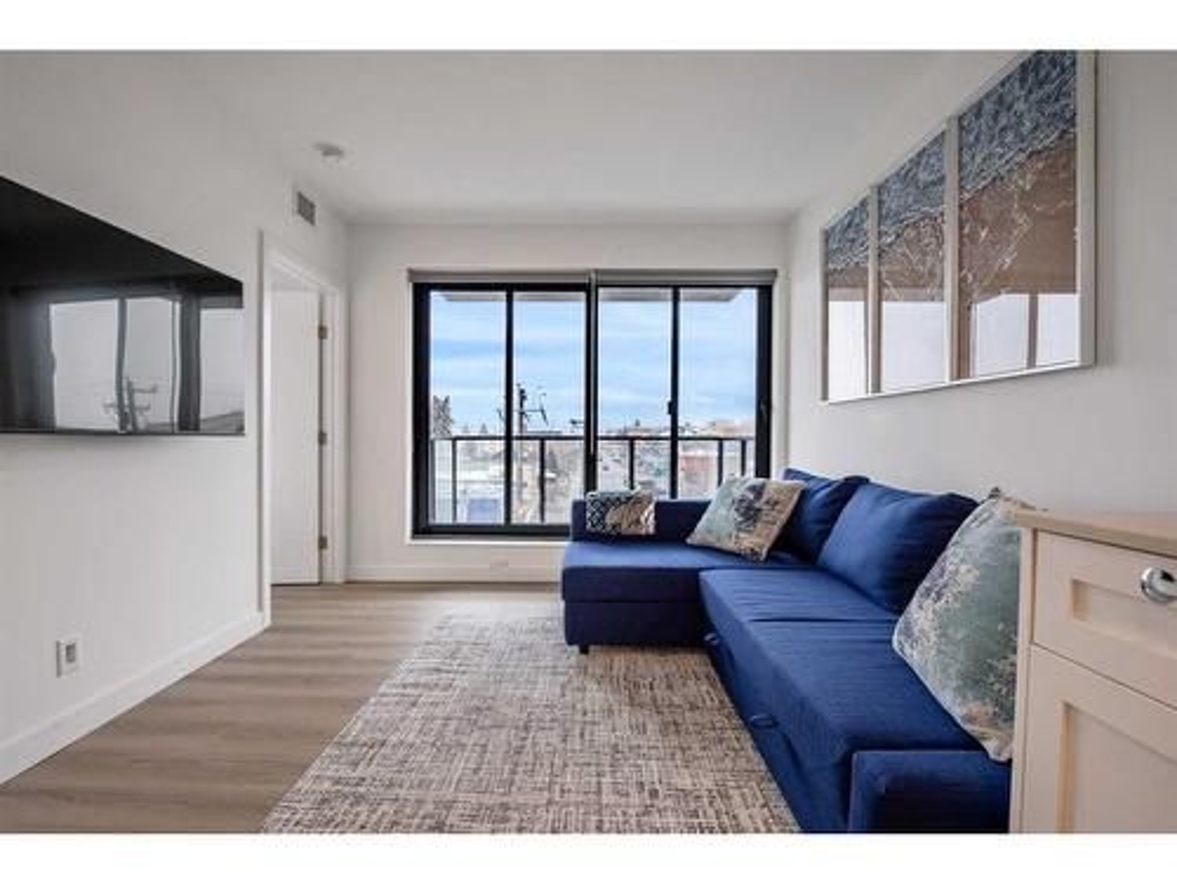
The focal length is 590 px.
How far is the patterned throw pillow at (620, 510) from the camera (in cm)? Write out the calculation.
Endpoints: (584, 513), (655, 513)
Physical size ~ 39.7 cm
Apparent size = 655 - 584 = 71 px
Distance from the camera = focal length * physical size / apparent size = 590 * 39.7 / 71 = 329.9 cm
